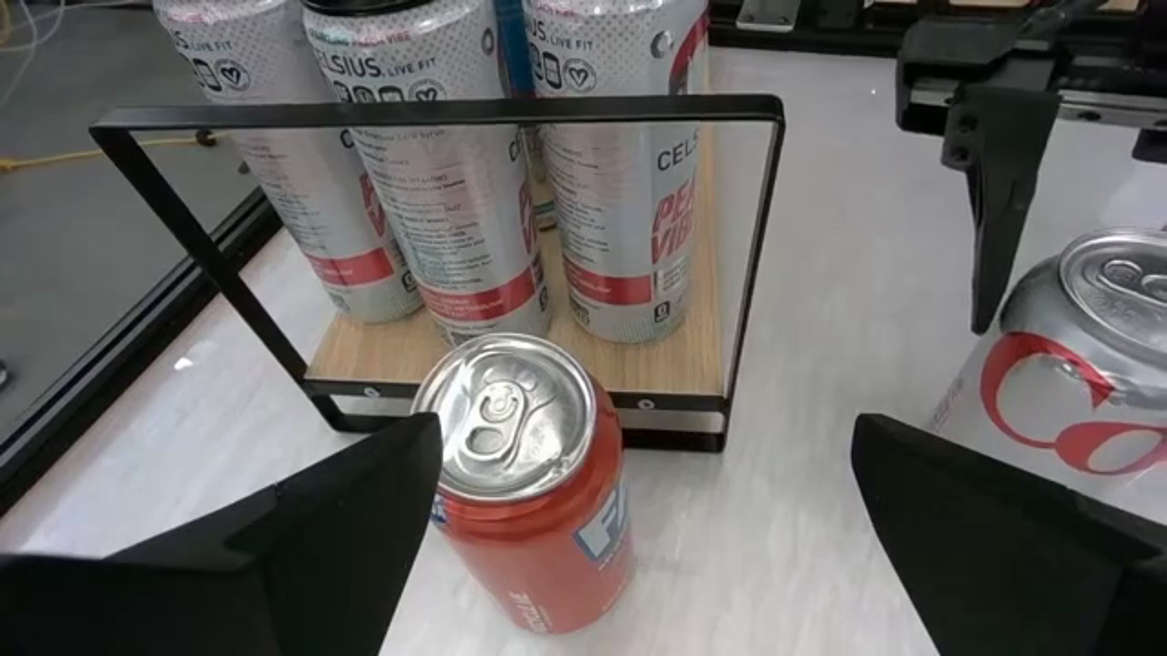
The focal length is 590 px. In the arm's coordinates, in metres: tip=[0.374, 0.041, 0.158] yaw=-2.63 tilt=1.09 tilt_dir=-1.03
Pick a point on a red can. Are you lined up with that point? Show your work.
Red can: at (529, 502)
Where the gripper would land, going straight down: below the image
Error right in the image ≈ -0.029 m
Error up in the image ≈ 0.012 m
Image right, in the arm's axes = (cos(yaw), sin(yaw)) = (cos(-2.63), sin(-2.63)) = (-0.872, -0.490)
Image up, in the arm's axes = (-sin(yaw), cos(yaw)) = (0.490, -0.872)
Move = error right * image right + error up * image up = -0.029 * (-0.872, -0.490) + 0.012 * (0.490, -0.872) = (0.031, 0.004) m
Target = tip + move = (0.374, 0.041) + (0.031, 0.004) = (0.405, 0.045) m
Length of the move = sqrt(0.031^2 + 0.004^2) = 0.031 m
Lined up (within 0.02 m)? 0.031 >= 0.02, so no
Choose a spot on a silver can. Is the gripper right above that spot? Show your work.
Silver can: at (237, 37)
Where the gripper would land, going straight down: below the image
Error right in the image ≈ -0.118 m
Error up in the image ≈ 0.134 m
Image right, in the arm's axes = (cos(yaw), sin(yaw)) = (cos(-2.63), sin(-2.63)) = (-0.872, -0.490)
Image up, in the arm's axes = (-sin(yaw), cos(yaw)) = (0.490, -0.872)
Move = error right * image right + error up * image up = -0.118 * (-0.872, -0.490) + 0.134 * (0.490, -0.872) = (0.169, -0.059) m
Target = tip + move = (0.374, 0.041) + (0.169, -0.059) = (0.543, -0.018) m
Length of the move = sqrt(0.169^2 + (-0.059)^2) = 0.179 m
Lined up (within 0.02 m)? 0.179 >= 0.02, so no
